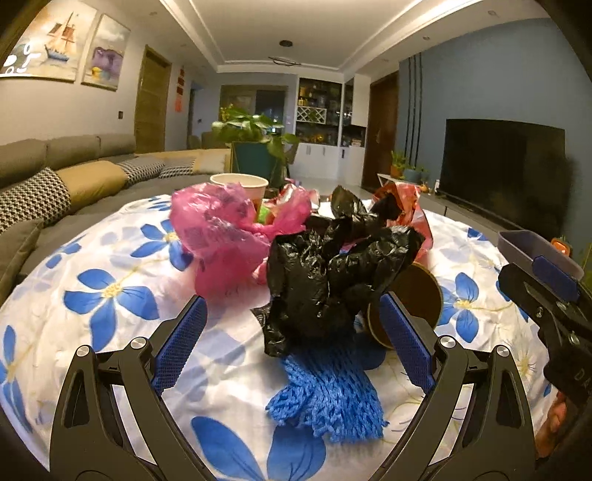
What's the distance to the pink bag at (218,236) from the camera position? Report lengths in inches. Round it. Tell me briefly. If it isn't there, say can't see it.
Maybe 7 in.
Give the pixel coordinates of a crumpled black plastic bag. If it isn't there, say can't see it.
(326,273)
